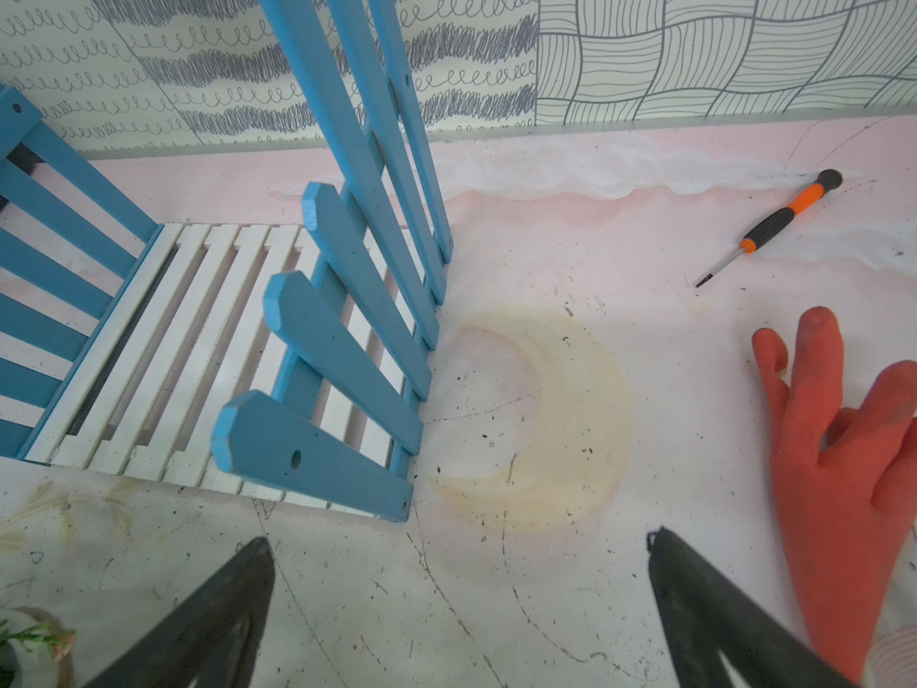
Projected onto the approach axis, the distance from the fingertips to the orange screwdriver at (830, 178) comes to 0.25m.
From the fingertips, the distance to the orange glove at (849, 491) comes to 0.22m.
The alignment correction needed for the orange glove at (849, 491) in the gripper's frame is 0.19m to the right and 0.06m down.
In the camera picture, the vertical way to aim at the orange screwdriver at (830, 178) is up.
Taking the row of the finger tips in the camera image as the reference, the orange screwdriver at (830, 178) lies above it.
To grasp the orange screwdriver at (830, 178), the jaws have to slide right.
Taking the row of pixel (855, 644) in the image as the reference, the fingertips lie above it.
